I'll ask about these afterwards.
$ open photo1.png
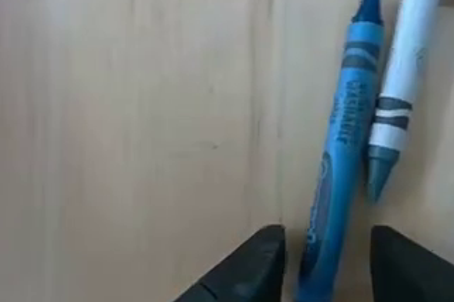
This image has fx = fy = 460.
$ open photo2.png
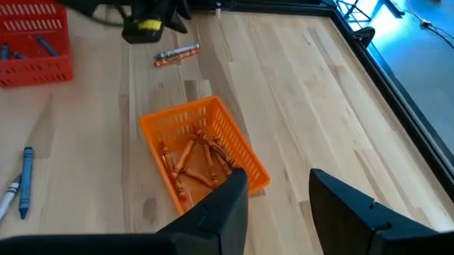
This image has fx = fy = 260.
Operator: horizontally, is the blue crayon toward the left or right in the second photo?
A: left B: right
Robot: A
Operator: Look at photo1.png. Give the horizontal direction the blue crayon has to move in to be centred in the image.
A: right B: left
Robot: B
